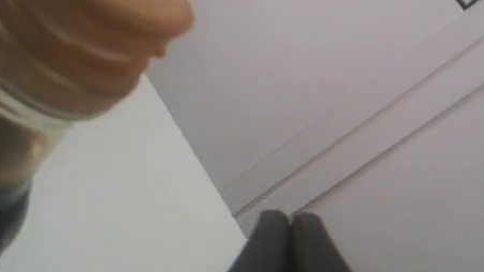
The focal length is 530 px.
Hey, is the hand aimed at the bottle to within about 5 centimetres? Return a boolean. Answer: False
